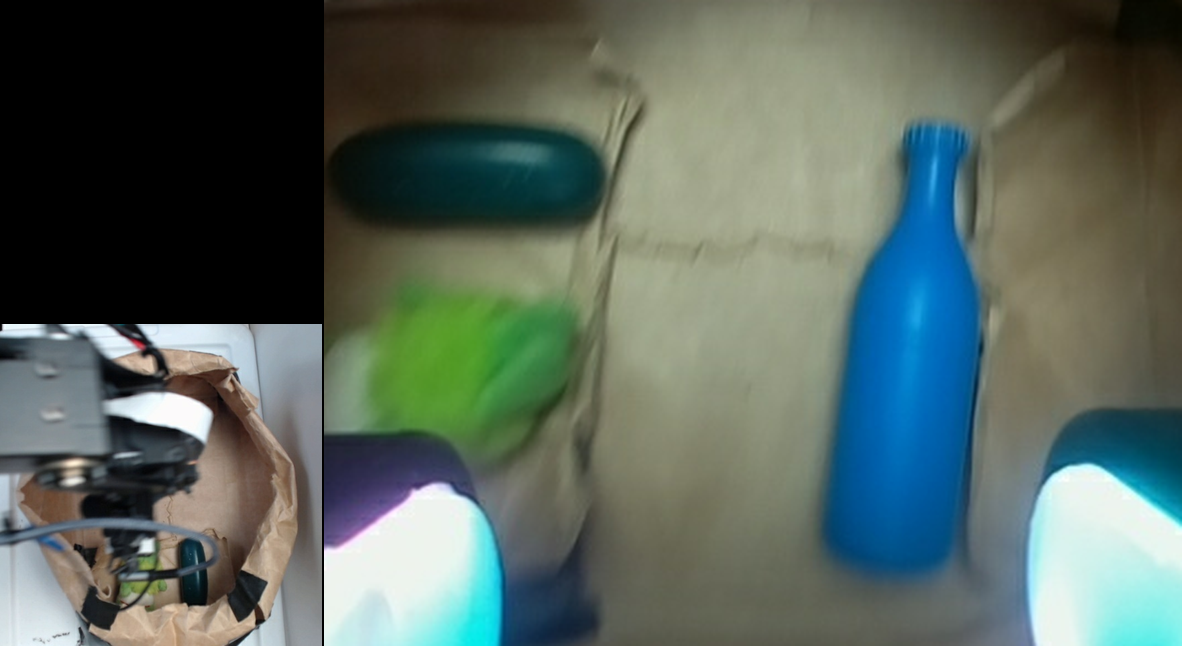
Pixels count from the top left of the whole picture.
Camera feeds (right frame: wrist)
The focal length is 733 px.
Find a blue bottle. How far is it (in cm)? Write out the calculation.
Position in the image: (908, 371)
Edge pixels: (885, 576), (944, 123)
Span in pixels = sqrt((944 - 885)^2 + (576 - 123)^2) = 457 px
Real span ≈ 11.2 cm
Distance = focal length * real span / span in pixels = 733 * 11.2 / 457 = 18.0 cm
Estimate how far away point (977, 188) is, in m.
0.201
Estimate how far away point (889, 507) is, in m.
0.170
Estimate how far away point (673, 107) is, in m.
0.205
